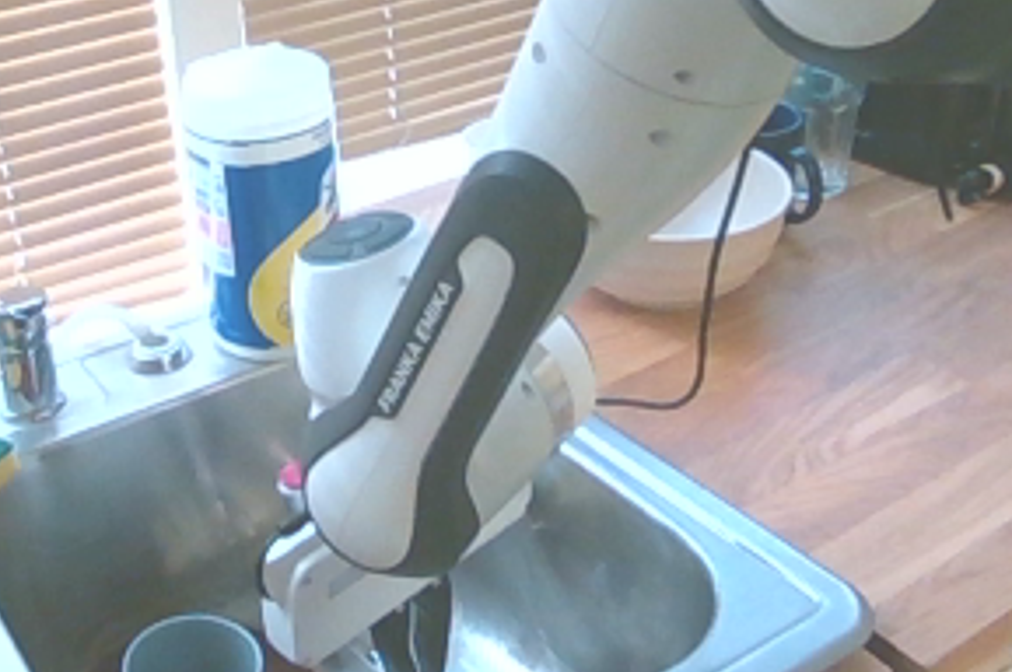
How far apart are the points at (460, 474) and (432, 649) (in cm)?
31.7
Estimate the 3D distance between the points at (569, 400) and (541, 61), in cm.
22.5
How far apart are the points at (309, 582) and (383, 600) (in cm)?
6.8
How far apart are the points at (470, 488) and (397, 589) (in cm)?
22.9
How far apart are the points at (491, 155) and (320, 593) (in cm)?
35.0
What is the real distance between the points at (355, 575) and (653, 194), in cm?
37.1
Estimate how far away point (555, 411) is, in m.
0.719
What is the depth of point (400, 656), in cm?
88.7
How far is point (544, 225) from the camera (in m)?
0.572
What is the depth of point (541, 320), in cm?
59.2
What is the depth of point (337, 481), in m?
0.671
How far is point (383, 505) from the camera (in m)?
0.657
